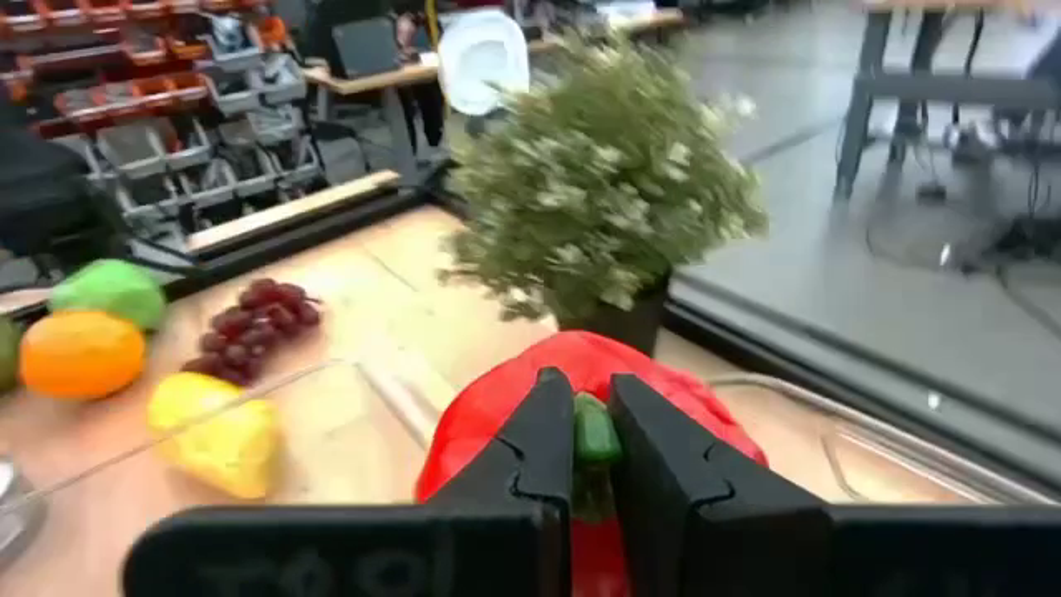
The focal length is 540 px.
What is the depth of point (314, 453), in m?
0.356
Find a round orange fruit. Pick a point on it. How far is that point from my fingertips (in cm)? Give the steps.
Where the fingertips would meet: at (585, 394), depth ≈ 10.9 cm
Round orange fruit: at (83, 350), depth ≈ 40.5 cm
Forward = object depth - fingertip depth = 40.5 - 10.9 = 29.6 cm
Right of the fingertips ≈ -35.3 cm
Down from the fingertips ≈ 1.8 cm
Straight-line distance = sqrt(forward^2 + right^2 + down^2) = sqrt(29.6^2 + (-35.3)^2 + 1.8^2) = 46.1 cm
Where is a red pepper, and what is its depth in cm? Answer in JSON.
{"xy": [591, 357], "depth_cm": 11.3}
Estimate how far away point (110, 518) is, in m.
0.331
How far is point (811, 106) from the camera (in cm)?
318.1
